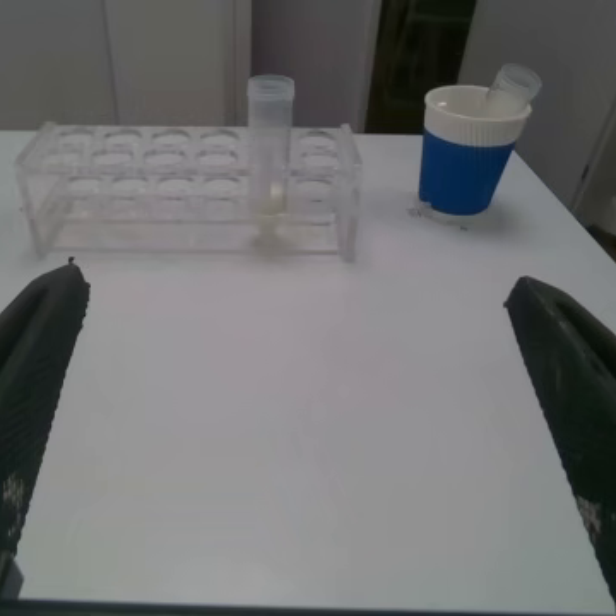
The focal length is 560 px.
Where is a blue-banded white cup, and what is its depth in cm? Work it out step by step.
Position in the image: (469, 137)
Opposite edges: (433, 211), (485, 88)
Span in pixels = sqrt((485 - 433)^2 + (211 - 88)^2) = 134 px
Actual span: about 10.4 cm
Depth = focal length * actual span / span in pixels = 560 * 10.4 / 134 = 43.5 cm
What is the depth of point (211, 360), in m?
0.33
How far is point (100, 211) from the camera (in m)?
0.43
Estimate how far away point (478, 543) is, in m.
0.24
